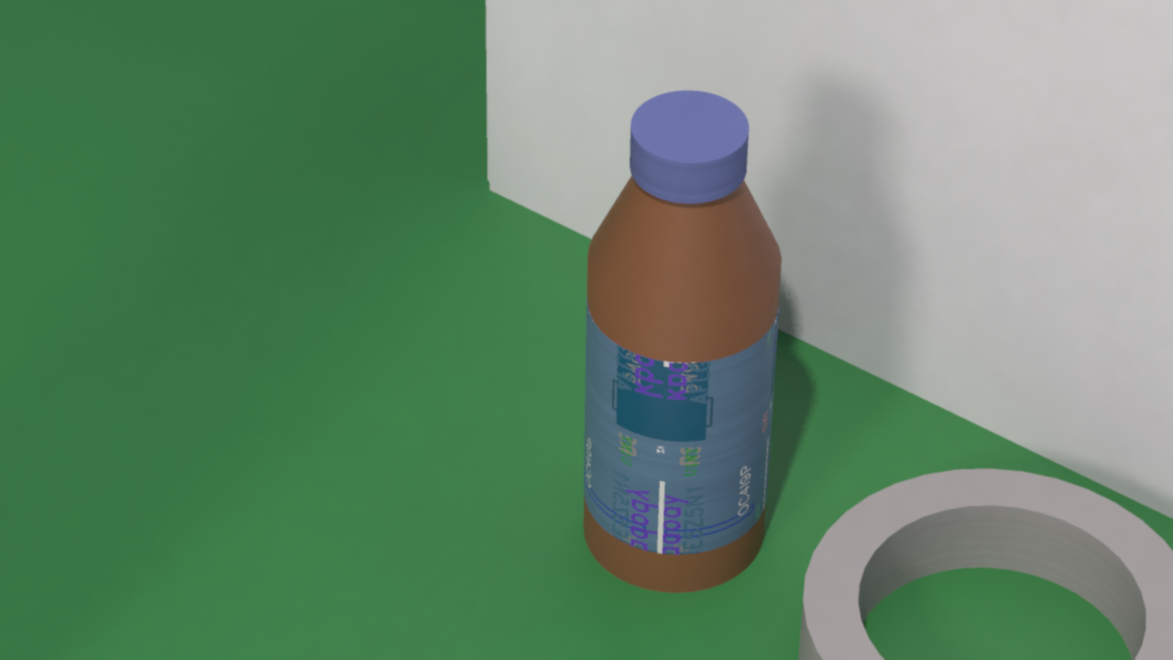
pixel [68, 74] depth (from camera) (inches) = 43
front-most of pixel [606, 194], the bottle at pixel [680, 354] = bottle at pixel [680, 354]
range to pixel [800, 302] (inches) = 39
est. distance pixel [531, 590] to the bottle at pixel [680, 354] (inches) = 4
camera-to-pixel [950, 142] distance (inches) = 36
Distance (pixel [526, 549], pixel [606, 194]) (inches) = 5
depth of pixel [526, 549] (inches) = 37
